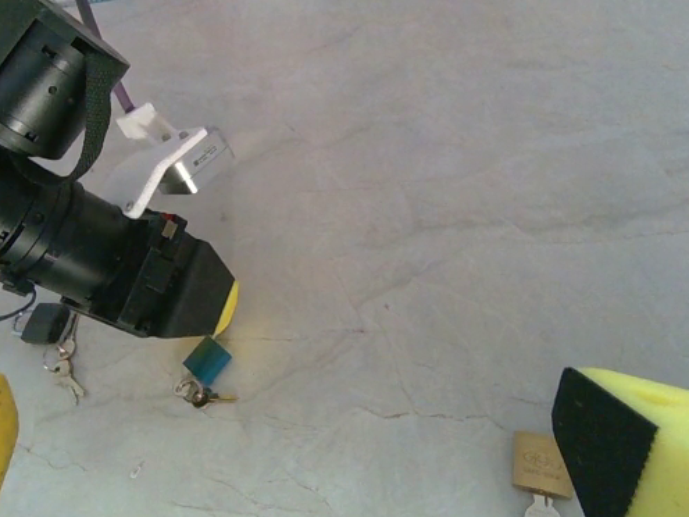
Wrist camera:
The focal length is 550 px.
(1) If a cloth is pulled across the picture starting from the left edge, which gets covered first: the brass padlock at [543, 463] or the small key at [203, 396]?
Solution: The small key
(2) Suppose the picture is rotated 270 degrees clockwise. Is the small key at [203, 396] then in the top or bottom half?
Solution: Bottom
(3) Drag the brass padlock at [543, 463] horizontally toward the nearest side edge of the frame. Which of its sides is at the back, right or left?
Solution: Left
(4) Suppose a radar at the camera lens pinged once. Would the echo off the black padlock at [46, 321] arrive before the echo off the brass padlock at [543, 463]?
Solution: No
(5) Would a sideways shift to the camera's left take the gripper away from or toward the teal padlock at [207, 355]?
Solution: Toward
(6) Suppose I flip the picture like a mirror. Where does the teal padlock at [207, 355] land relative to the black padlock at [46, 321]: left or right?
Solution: Left
